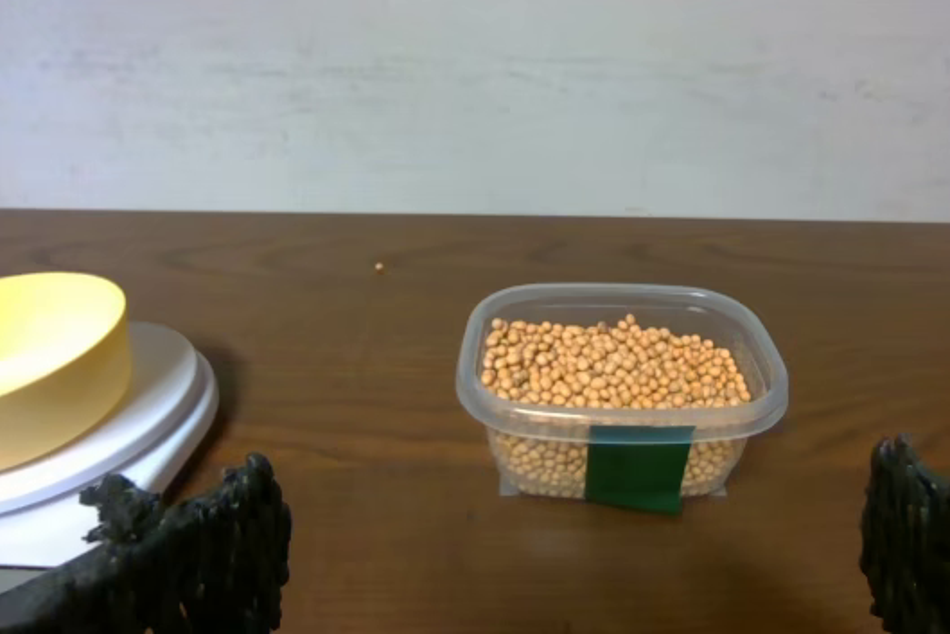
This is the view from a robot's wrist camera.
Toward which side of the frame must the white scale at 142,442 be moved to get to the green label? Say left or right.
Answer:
right
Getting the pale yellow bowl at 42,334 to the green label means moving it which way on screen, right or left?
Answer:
right
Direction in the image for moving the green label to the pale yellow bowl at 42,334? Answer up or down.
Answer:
up
